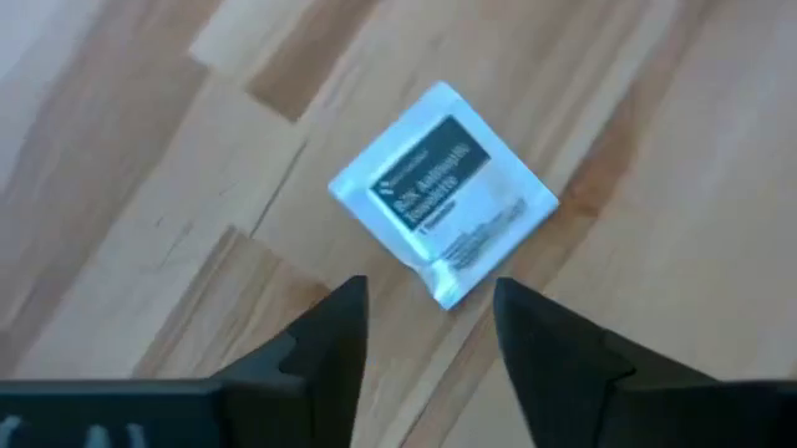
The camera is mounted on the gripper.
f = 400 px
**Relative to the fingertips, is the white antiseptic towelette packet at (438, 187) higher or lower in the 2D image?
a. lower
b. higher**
b

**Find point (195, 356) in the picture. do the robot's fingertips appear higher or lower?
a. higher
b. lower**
a

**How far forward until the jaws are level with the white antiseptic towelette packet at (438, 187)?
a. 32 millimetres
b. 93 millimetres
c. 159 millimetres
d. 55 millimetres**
a

